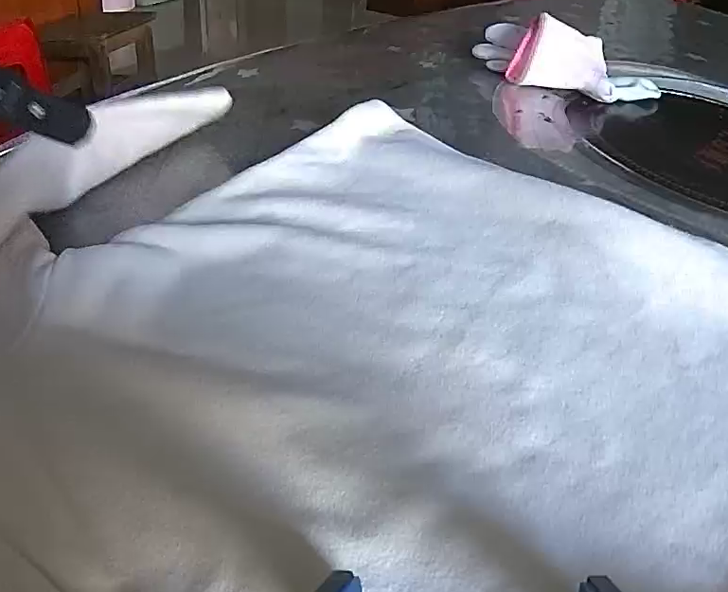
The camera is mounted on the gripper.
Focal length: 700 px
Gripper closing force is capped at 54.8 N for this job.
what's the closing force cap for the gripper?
The closing force cap is 54.8 N.
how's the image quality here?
Soft and slightly blurry, with bright highlights and shadows
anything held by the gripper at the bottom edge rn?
Nothing is visibly gripped; the two tips at the bottom edge are apart over the white fabric.
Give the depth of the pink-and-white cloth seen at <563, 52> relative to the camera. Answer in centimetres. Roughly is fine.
Close to 47 cm.
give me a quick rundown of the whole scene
A large piece of soft white fabric, likely a garment, is spread over a shiny dark table and fills most of the view. A pink-and-white glove lies near the far edge on the right, by a dark circular area. A wooden stool and something red are in the background at the top left.
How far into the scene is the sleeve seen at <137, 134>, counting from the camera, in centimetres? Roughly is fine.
About 35 cm from the camera.
